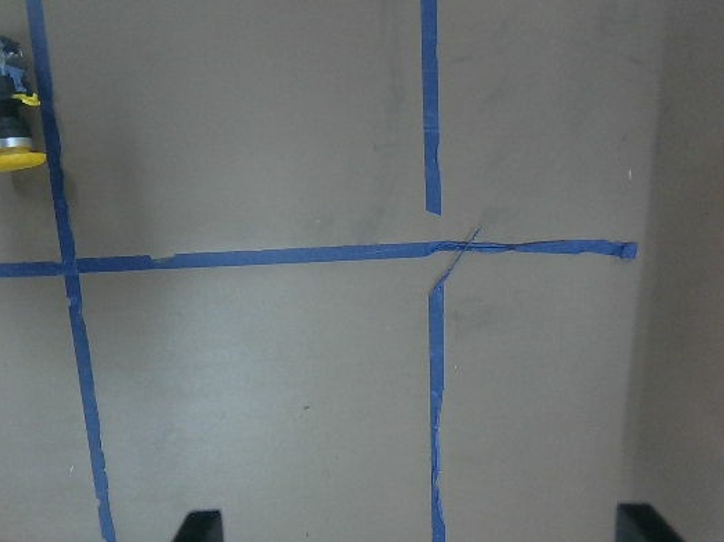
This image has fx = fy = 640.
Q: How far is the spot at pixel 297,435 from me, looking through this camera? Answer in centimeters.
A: 45.4 centimeters from the camera.
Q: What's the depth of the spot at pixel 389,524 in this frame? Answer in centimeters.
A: Looks like 46.8 centimeters.
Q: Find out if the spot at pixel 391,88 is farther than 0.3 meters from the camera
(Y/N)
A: Y
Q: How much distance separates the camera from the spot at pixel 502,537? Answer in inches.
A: Somewhere near 18.5 inches.
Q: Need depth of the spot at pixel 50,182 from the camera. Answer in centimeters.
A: That's 42.0 centimeters.
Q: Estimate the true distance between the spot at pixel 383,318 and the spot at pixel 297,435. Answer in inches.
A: Around 4.2 inches, point to point.
